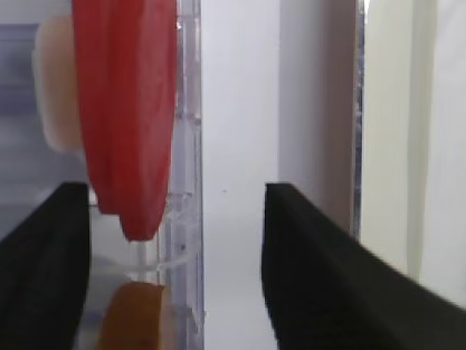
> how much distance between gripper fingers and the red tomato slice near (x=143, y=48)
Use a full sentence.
The separation between the fingertips and the red tomato slice near (x=143, y=48) measures 0.042 m.
